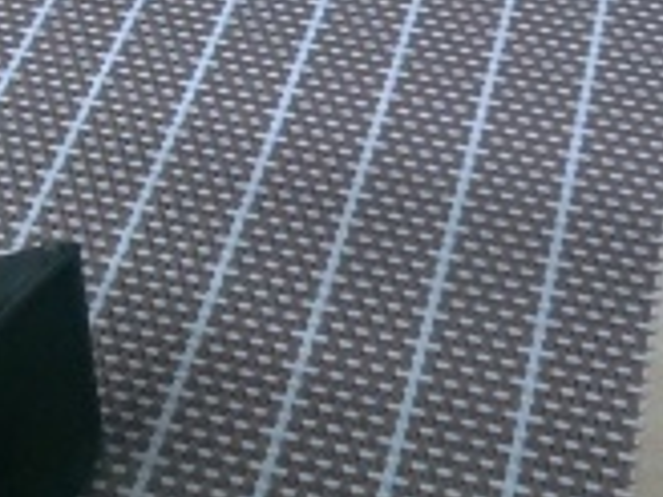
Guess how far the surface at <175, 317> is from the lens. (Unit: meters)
0.106 meters
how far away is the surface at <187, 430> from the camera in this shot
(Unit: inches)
3.9 inches
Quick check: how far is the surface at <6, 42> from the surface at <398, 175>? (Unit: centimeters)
5.9 centimeters
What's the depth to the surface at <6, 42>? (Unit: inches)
5.0 inches
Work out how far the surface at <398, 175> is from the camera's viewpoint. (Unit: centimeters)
11.0 centimeters
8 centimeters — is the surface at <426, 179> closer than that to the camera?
No
